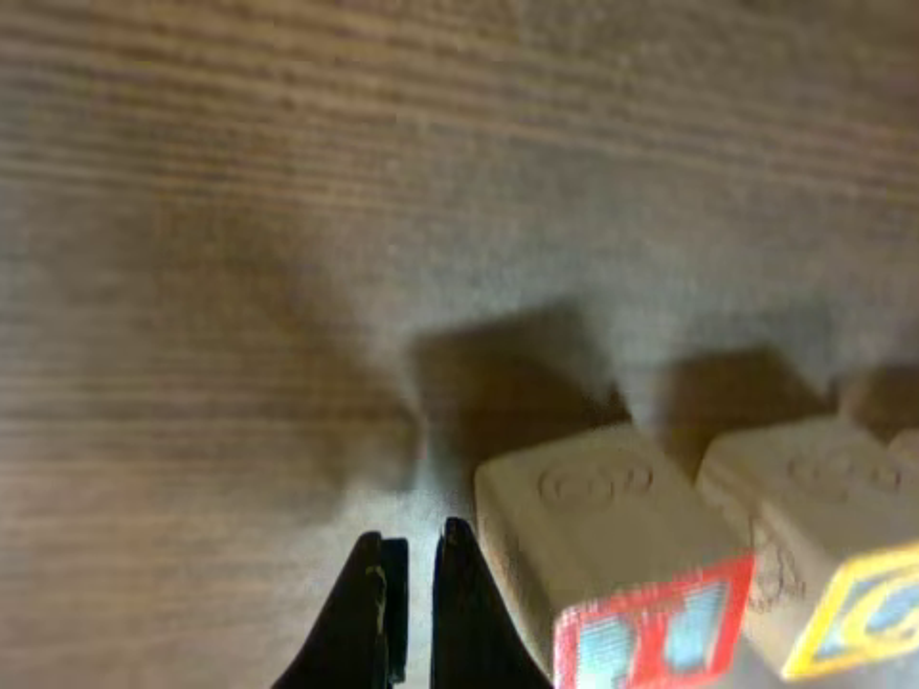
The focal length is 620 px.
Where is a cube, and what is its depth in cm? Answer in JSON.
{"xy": [870, 544], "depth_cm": 9.3}
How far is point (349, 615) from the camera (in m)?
0.069
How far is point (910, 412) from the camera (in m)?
0.126
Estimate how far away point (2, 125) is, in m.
0.065
